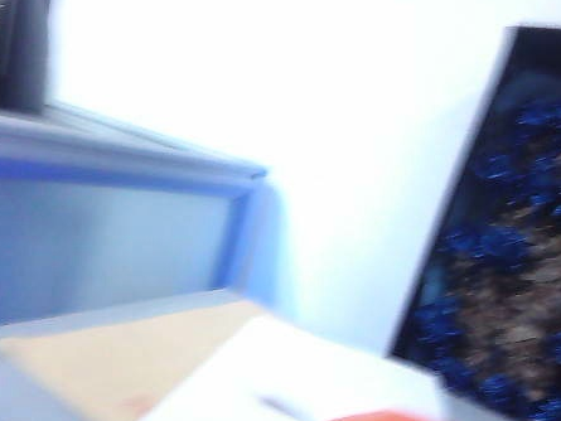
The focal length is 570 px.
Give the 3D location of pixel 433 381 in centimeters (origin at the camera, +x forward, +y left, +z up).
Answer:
(43.5, -11.7, -13.1)

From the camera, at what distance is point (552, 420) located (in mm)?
523

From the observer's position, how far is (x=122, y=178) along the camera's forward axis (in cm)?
59.7

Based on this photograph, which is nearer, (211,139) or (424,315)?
(424,315)

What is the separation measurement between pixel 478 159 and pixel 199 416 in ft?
1.472

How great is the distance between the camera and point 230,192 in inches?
30.34

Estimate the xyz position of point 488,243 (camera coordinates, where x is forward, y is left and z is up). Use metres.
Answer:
(0.607, -0.223, -0.036)

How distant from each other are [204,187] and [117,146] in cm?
16.2

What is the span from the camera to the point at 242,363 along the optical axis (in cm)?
36.6

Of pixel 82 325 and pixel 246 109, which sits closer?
pixel 82 325

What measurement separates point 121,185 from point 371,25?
1.383 ft

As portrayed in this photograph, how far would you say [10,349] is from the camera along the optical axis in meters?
0.305

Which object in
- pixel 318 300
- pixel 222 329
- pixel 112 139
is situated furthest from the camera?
pixel 318 300

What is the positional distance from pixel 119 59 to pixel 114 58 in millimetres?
13

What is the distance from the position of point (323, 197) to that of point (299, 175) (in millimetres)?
51

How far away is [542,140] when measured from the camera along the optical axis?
62.2 centimetres

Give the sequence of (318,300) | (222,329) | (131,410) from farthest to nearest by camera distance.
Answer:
1. (318,300)
2. (222,329)
3. (131,410)

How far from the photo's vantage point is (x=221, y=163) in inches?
28.67

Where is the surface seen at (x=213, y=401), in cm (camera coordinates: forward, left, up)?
(30.7, 3.5, -10.2)

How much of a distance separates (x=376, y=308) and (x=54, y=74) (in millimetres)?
772

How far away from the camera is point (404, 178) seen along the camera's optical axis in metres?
0.766

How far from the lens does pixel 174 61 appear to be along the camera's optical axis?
97.4 centimetres

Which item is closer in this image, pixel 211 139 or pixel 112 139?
pixel 112 139
